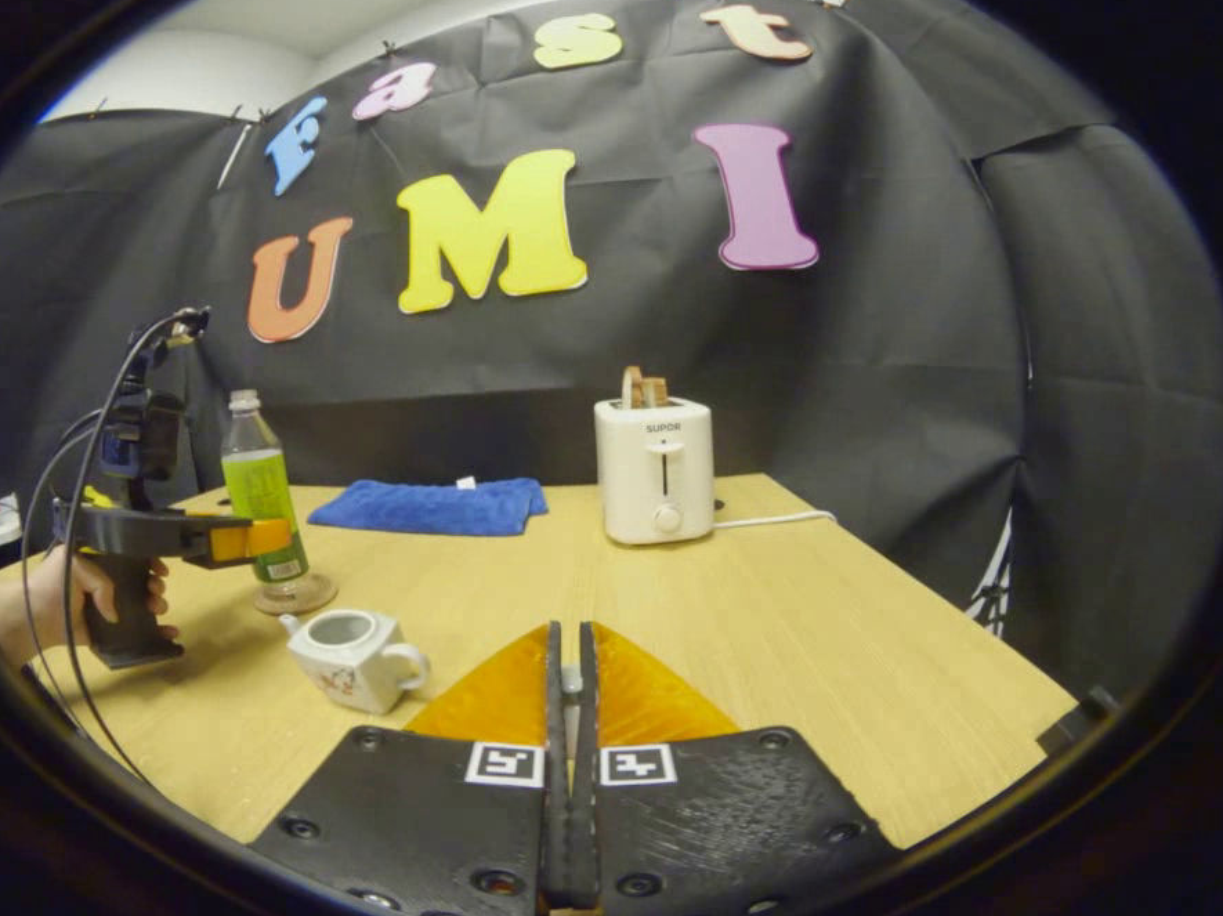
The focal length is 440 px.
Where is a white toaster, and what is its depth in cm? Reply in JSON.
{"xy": [655, 469], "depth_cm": 45.7}
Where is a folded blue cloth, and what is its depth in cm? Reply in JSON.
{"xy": [429, 504], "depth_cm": 62.1}
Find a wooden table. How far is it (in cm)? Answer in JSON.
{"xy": [796, 643], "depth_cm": 24.9}
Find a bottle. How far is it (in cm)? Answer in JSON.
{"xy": [259, 496], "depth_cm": 29.3}
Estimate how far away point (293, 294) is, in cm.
79.7
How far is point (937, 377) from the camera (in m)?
0.517
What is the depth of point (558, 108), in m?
0.630
